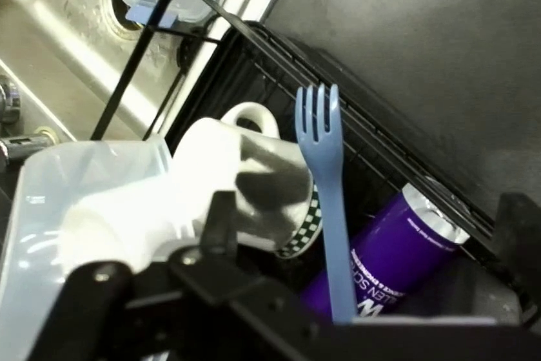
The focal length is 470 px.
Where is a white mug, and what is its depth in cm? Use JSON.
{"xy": [235, 159], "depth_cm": 28.7}
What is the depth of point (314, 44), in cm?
39.8
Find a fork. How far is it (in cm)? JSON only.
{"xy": [318, 135], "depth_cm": 26.5}
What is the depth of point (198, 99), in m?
0.403
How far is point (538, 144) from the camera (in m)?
0.324
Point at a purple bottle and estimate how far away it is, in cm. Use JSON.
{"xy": [409, 239], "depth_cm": 27.9}
